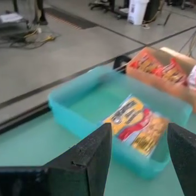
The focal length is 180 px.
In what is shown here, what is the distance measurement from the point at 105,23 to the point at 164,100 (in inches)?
149.63

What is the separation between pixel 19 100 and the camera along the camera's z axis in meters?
1.757

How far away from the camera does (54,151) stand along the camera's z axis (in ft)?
1.118

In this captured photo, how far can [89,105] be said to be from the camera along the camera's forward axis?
1.444ft

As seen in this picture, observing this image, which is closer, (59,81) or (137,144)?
(137,144)

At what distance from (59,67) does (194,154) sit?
2295 mm

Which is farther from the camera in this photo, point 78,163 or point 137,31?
point 137,31

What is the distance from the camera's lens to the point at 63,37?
3.010 meters

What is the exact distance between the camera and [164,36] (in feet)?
11.616

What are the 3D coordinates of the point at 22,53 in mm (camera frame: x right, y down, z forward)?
(-976, -579, 2468)

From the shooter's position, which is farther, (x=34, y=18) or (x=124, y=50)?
(x=34, y=18)

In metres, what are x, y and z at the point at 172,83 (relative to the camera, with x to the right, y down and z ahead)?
(0.196, -0.038, 0.444)

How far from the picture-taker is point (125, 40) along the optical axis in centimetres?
317.5

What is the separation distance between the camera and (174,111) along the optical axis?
15.11 inches

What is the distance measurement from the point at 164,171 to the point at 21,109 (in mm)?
1562

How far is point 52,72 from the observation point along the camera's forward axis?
7.077ft

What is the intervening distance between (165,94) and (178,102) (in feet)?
0.109

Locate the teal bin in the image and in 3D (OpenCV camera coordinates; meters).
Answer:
(84, 111), at (-0.029, 0.033, 0.422)
